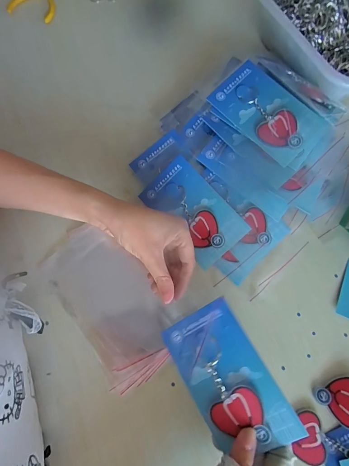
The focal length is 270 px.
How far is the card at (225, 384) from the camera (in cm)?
25.4
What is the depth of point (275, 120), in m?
0.338
